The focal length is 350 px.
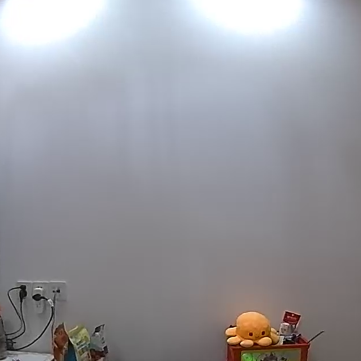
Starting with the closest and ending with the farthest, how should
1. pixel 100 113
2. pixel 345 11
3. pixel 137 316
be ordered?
pixel 137 316
pixel 100 113
pixel 345 11

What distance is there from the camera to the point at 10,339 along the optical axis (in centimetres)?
141.3

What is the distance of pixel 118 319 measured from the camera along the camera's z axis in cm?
144.9

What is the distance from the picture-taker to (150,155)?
5.197ft

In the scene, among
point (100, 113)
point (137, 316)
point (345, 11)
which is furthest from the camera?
point (345, 11)

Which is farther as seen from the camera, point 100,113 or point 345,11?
point 345,11

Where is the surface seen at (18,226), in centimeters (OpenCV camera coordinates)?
(-75.5, 18.6, 152.7)

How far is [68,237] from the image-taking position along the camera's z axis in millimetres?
1518

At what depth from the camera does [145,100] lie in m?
1.634

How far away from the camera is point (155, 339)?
1.432 m

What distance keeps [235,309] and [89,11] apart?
66.49 inches

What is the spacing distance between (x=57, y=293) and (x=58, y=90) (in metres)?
0.984

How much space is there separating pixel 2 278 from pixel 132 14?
4.882 feet

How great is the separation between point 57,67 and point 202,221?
1.063m

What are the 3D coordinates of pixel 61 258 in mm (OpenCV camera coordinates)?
(-536, 334, 1500)

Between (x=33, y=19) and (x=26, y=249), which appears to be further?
(x=33, y=19)

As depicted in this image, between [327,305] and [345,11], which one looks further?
[345,11]

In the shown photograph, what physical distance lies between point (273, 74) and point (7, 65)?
4.462ft

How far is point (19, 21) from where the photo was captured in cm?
174.2

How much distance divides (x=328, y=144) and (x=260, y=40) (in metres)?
0.617

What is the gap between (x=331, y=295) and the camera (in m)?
1.471

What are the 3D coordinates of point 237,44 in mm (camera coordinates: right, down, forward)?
(282, -705, 1694)

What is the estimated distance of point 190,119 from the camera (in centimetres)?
161.6
